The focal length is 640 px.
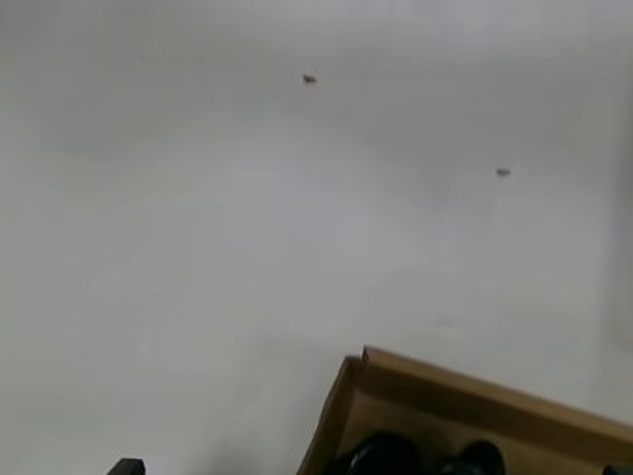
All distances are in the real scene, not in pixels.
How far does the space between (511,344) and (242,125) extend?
0.191m

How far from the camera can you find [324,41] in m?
0.399

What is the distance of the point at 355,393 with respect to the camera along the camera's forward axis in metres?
0.296

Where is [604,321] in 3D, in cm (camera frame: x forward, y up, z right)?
(31.5, -4.2, 14.3)

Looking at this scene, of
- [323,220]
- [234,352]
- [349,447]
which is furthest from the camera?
[323,220]

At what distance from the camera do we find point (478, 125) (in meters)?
0.368

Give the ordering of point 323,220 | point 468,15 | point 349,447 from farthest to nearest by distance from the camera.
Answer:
point 468,15
point 323,220
point 349,447

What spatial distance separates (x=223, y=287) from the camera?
330 mm

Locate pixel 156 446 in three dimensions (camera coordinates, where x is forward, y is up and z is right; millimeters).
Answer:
(297, -94, -72)

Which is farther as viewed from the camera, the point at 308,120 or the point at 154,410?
the point at 308,120

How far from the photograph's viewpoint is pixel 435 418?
11.53 inches

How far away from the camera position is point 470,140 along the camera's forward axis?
0.363 m

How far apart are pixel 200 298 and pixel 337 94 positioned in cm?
14.6

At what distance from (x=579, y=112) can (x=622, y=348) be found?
14.2cm

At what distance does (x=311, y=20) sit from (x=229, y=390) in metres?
0.237

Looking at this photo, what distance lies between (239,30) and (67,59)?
0.108 m

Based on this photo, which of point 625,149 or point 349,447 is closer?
point 349,447

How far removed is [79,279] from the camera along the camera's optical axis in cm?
33.3

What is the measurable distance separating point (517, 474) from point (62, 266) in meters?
0.242

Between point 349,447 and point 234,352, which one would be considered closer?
point 349,447

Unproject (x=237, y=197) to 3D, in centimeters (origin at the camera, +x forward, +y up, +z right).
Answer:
(35.2, 2.2, -4.3)

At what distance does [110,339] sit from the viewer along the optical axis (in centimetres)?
31.9

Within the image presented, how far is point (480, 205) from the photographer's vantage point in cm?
34.5
